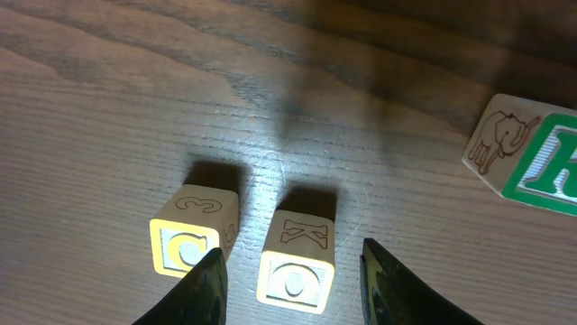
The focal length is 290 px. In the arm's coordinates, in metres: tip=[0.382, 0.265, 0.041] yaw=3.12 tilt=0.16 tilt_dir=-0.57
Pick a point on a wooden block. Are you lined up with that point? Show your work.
Wooden block: at (519, 154)
Spot straight below the gripper: (299, 199)
Gap right in the picture ≈ 0.071 m
Gap up in the picture ≈ 0.037 m
Picture right, in the arm's axes = (cos(yaw), sin(yaw)) = (cos(3.12), sin(3.12)) = (-1.000, 0.022)
Picture up, in the arm's axes = (-sin(yaw), cos(yaw)) = (-0.022, -1.000)
Move = gap right * picture right + gap up * picture up = 0.071 * (-1.000, 0.022) + 0.037 * (-0.022, -1.000) = (-0.072, -0.035) m
Goal = tip + move = (0.382, 0.265) + (-0.072, -0.035) = (0.310, 0.230) m
Distance to move = sqrt((-0.072)^2 + (-0.035)^2) = 0.080 m
Lined up (within 0.02 m)? 0.080 >= 0.02, so no
